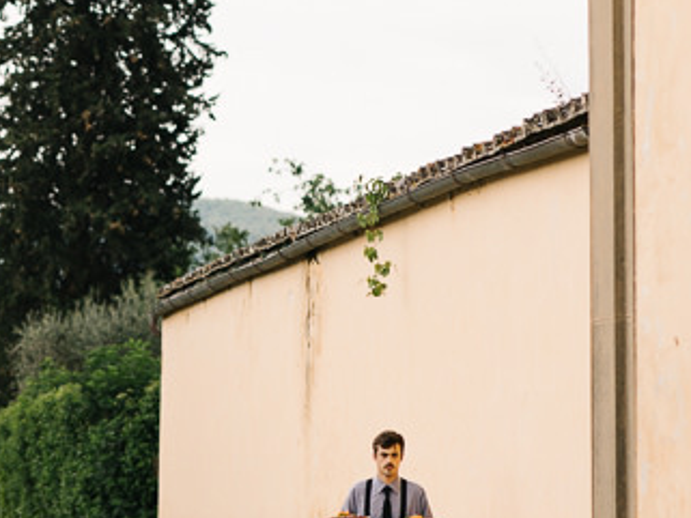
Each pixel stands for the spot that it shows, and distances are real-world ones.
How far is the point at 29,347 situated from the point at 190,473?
43.3 ft

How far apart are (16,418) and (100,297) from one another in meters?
5.32

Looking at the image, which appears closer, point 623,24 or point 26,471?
point 623,24

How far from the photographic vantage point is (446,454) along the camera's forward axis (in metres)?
14.4

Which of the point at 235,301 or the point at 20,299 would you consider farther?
the point at 20,299

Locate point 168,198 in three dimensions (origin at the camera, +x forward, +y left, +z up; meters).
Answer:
(39.91, 3.52, 1.20)

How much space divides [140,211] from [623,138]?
28571mm

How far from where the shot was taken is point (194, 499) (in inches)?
981

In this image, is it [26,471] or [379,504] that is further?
[26,471]

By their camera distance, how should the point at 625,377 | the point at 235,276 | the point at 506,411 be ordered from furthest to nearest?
1. the point at 235,276
2. the point at 506,411
3. the point at 625,377

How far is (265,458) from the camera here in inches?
824

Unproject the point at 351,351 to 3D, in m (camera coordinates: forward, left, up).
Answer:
(17.35, -0.05, -0.80)

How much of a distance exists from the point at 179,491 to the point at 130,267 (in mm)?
14119

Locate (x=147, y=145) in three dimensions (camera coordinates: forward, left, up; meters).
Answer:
(39.57, 3.92, 2.26)

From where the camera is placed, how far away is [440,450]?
14582mm

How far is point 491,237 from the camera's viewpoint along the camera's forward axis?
1358 cm

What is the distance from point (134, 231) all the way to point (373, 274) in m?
23.7

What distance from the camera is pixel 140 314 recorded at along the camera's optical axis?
123 feet

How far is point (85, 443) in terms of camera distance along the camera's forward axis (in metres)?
31.1

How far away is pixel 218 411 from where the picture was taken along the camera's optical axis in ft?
77.1

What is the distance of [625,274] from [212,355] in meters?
13.2

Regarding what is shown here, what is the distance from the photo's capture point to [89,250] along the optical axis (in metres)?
39.7

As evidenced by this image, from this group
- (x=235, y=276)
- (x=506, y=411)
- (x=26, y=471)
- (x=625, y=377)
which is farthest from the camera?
(x=26, y=471)
